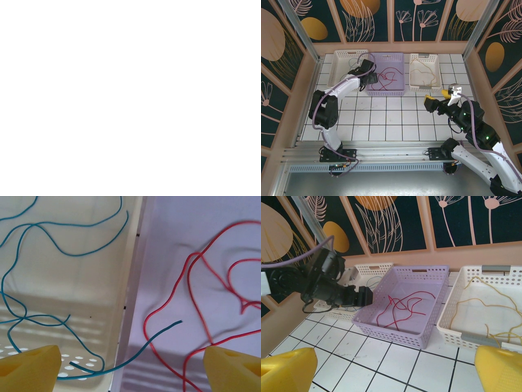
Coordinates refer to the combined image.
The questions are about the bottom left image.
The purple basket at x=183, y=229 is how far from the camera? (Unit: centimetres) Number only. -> 21.6
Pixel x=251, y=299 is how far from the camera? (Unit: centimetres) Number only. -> 20.4
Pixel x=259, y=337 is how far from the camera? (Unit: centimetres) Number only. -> 19.7
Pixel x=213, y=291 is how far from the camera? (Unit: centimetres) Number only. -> 20.4
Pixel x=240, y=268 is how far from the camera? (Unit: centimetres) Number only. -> 21.0
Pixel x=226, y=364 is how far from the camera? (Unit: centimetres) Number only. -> 7.3
